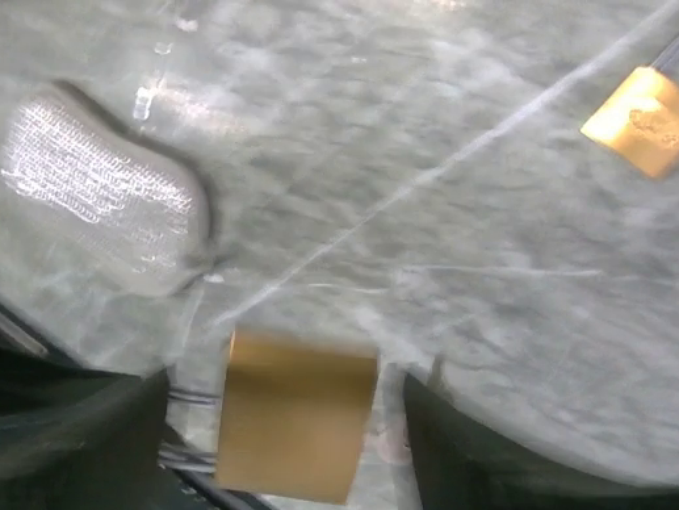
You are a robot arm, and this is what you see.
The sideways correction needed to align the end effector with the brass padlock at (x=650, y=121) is 5.8 inches right.
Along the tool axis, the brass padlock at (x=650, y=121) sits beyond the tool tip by 4.4 inches.
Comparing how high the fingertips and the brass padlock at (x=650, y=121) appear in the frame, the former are lower.
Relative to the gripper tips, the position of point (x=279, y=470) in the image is lower.
